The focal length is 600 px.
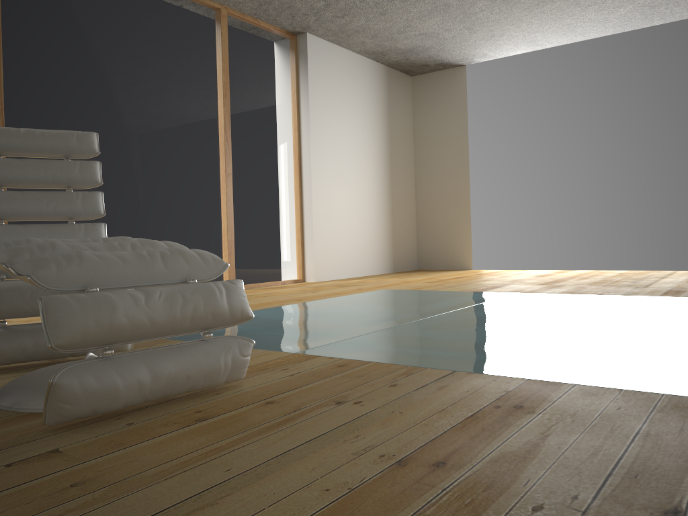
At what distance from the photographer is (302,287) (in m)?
5.18

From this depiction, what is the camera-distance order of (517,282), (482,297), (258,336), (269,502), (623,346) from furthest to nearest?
1. (517,282)
2. (482,297)
3. (258,336)
4. (623,346)
5. (269,502)

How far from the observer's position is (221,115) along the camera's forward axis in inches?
200

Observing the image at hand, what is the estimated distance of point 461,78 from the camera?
7.16 m

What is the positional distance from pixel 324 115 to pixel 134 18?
7.07ft

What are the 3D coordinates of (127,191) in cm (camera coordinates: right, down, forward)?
(-157, -36, 432)

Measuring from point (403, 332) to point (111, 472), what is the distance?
1.62m

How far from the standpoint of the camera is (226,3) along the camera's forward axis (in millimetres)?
5058

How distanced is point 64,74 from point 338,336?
2790 mm

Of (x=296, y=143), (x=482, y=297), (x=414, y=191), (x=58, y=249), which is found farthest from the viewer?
(x=414, y=191)

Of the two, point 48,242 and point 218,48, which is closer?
point 48,242

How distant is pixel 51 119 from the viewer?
3874 millimetres

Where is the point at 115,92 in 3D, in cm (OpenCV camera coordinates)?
(-164, -106, 426)

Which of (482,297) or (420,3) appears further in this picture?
(420,3)

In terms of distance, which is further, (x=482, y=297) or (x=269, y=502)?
(x=482, y=297)

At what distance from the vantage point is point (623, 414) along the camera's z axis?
1310 mm

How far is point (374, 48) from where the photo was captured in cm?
637

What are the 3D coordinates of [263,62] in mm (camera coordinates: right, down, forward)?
(-751, -1646, 5527)

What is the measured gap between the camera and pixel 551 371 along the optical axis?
68.4 inches

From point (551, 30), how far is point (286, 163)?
9.82ft

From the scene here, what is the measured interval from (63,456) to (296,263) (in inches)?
185

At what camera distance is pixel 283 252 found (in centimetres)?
569

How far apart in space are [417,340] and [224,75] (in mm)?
3554
